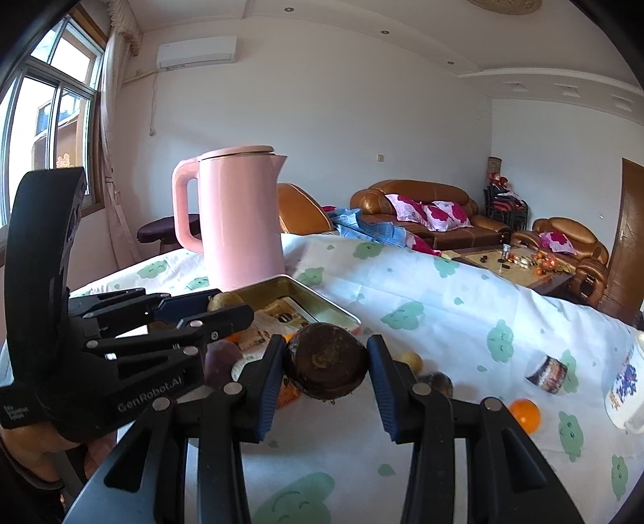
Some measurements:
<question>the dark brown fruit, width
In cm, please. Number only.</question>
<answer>3.7</answer>
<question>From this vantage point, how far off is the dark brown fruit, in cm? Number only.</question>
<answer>10.1</answer>
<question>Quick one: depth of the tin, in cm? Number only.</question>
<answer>28.7</answer>
